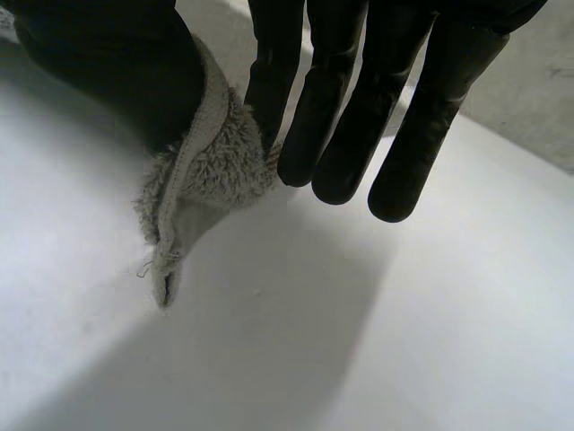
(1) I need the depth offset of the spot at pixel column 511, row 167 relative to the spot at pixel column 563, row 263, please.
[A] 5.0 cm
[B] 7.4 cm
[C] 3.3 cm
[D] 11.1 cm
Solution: D
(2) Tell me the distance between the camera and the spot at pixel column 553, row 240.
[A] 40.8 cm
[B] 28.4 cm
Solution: A
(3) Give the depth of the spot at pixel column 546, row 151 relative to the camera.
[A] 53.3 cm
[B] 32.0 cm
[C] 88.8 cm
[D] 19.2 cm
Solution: A
